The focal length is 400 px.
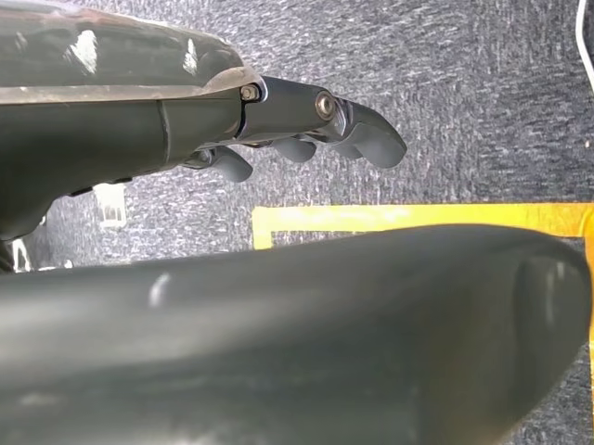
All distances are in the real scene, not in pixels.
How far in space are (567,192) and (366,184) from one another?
0.901 ft

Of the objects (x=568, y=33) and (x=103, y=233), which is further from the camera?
(x=103, y=233)

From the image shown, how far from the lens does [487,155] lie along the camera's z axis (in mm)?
562

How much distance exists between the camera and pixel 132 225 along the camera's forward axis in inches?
39.21

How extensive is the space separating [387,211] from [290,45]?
33.5cm

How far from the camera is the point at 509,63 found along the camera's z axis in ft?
1.758

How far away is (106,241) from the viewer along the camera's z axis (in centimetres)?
106.5

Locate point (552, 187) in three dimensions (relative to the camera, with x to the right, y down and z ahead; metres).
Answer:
(0.332, -0.045, 0.525)

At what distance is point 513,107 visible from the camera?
53.9 cm

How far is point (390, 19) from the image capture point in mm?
610

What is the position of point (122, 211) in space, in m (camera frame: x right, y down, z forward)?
(-0.442, -0.027, 1.011)

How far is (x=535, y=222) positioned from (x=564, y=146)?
102 millimetres

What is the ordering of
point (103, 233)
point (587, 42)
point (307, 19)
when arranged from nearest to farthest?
point (587, 42), point (307, 19), point (103, 233)

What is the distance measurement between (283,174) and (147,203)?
0.398m

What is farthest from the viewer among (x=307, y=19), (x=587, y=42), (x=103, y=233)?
(x=103, y=233)

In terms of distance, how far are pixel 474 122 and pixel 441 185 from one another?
3.85 inches

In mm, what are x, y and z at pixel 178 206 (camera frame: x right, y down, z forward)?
(-266, -36, 900)

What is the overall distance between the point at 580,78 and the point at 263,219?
1.730ft

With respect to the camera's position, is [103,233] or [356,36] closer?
[356,36]

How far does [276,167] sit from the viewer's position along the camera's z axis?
2.454ft

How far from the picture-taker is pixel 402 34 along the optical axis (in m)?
0.603

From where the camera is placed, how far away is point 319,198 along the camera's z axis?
709mm

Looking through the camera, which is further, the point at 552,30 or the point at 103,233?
the point at 103,233
